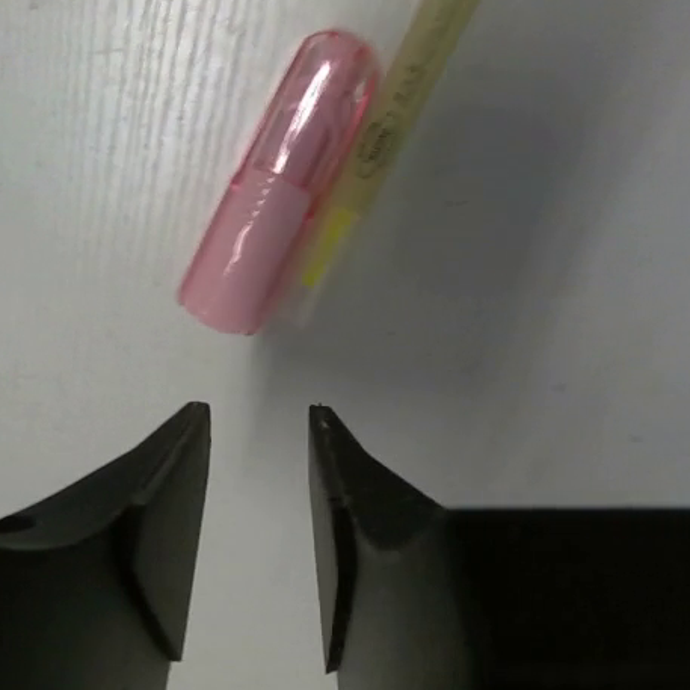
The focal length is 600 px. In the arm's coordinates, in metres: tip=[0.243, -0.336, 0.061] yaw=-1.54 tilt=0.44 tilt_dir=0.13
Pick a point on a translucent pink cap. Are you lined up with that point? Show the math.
Translucent pink cap: at (231, 289)
Going straight down, the gripper lands at: (269, 342)
Offset right in the image ≈ -0.009 m
Offset up in the image ≈ 0.022 m
Image right, in the arm's axes = (cos(yaw), sin(yaw)) = (cos(-1.54), sin(-1.54)) = (0.031, -1.000)
Image up, in the arm's axes = (-sin(yaw), cos(yaw)) = (1.000, 0.031)
Move = offset right × image right + offset up × image up = -0.009 × (0.031, -1.000) + 0.022 × (1.000, 0.031) = (0.022, 0.010) m
New position = tip + move = (0.243, -0.336) + (0.022, 0.010) = (0.265, -0.326) m
Length of the move = √(0.022² + 0.010²) = 0.024 m
Lined up (within 0.02 m)? 0.024 ≥ 0.02, so no
